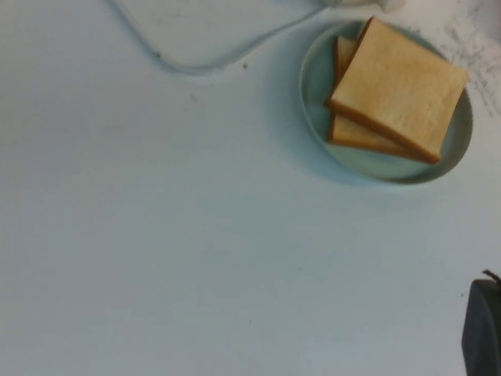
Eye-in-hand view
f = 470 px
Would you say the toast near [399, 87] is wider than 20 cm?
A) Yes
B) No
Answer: B
